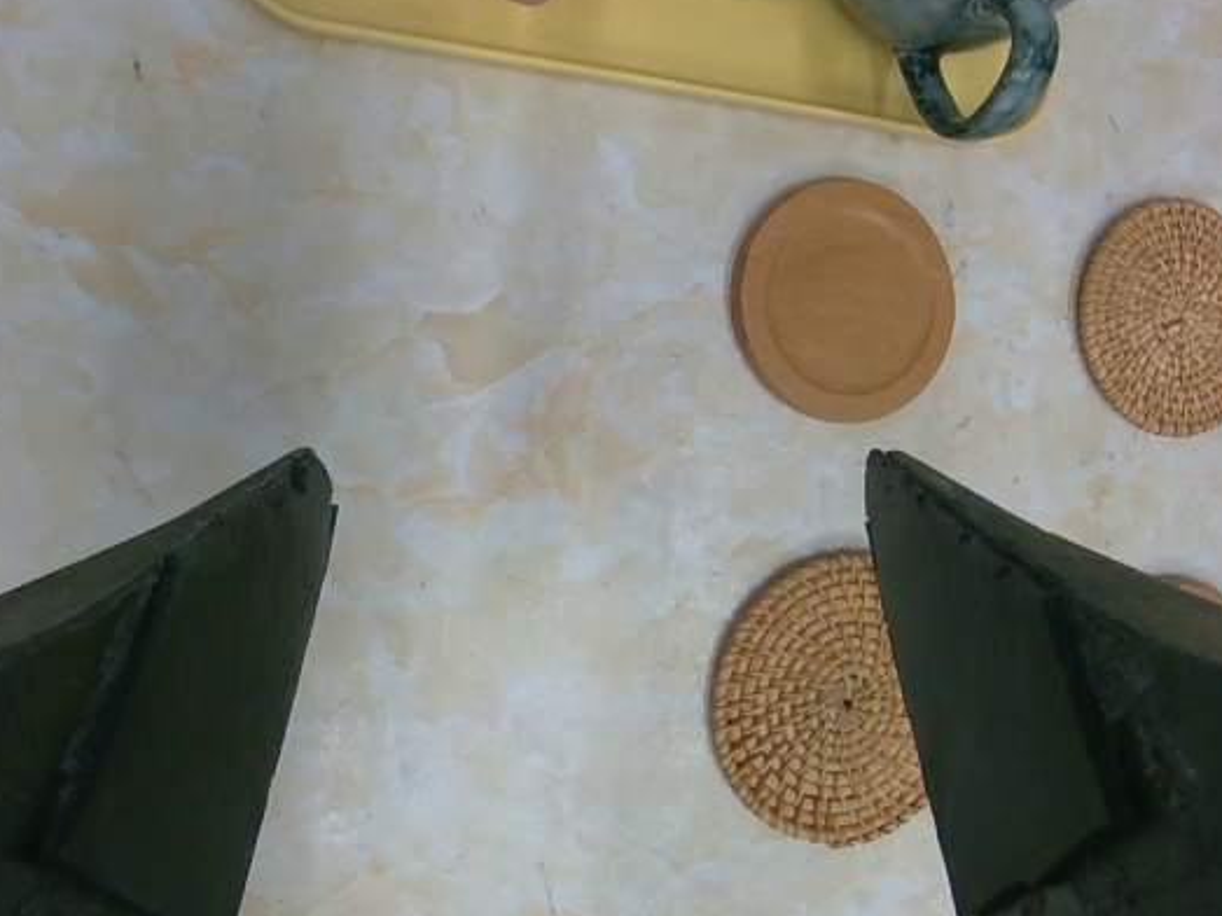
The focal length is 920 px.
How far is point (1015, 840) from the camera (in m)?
0.10
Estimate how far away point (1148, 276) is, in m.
0.37
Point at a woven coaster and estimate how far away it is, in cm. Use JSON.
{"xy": [811, 741], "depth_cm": 33.1}
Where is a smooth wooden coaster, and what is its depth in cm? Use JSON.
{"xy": [844, 293], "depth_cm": 33.6}
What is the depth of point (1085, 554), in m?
0.10
